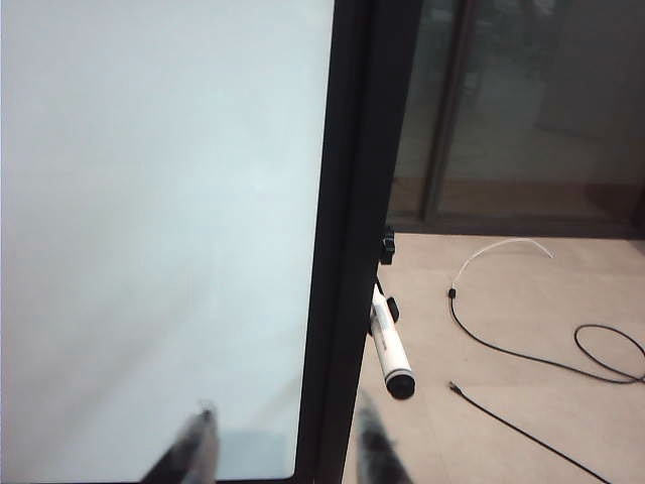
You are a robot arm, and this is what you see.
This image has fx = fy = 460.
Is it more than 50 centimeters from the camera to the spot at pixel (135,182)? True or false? false
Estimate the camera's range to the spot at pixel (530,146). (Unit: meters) Its depth is about 2.026 meters.
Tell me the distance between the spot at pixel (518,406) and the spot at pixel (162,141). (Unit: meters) The distance is about 1.358 meters.
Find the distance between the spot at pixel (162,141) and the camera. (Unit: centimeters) Around 22.5 centimeters.
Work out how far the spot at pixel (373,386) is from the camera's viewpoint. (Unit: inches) Its depth is about 52.5 inches.
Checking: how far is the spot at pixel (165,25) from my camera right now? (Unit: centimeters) It's roughly 20.0 centimeters from the lens.
